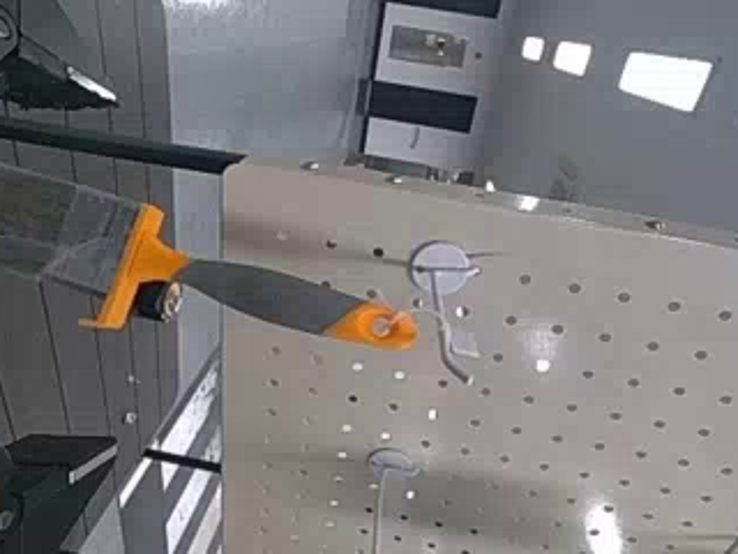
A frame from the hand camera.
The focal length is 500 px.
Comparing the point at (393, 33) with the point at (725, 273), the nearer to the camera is the point at (725, 273).
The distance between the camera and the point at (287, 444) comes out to 38.2cm.
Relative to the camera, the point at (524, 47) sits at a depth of 396.8cm.
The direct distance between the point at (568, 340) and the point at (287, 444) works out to 21.8cm.
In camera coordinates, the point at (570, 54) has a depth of 355.4cm.
